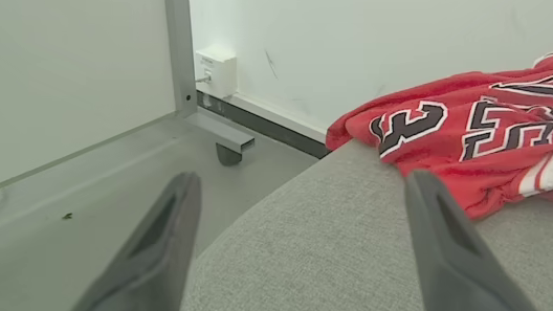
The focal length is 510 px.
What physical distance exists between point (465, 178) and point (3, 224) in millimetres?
802

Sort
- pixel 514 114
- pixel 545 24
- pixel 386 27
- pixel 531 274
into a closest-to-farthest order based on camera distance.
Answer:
pixel 531 274, pixel 514 114, pixel 545 24, pixel 386 27

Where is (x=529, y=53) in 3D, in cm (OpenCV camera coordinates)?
(36.9, -14.8, 71.6)

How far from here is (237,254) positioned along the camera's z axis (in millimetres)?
329

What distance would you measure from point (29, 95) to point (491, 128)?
0.701m

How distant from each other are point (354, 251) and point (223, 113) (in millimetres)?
865

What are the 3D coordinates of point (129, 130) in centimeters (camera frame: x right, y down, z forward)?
(-27.3, -4.7, 96.0)

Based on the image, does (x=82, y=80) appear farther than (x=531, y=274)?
Yes

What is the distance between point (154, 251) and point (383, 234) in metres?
0.259

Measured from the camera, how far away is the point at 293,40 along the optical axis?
989mm

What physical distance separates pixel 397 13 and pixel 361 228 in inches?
23.40

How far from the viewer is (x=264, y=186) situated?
3.172ft

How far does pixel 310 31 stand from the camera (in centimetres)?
95.6

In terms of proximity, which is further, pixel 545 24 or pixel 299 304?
pixel 545 24

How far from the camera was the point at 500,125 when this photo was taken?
34.5 centimetres

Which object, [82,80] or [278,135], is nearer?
[82,80]

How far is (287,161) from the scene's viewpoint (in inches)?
41.22

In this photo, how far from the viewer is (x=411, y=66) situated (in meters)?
0.848

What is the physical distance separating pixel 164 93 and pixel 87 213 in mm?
270

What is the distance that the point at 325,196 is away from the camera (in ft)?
1.209

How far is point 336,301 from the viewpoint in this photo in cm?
28.3

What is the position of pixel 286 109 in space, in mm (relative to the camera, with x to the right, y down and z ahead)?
(25, -97, 1065)

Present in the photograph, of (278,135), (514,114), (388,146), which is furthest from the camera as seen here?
(278,135)
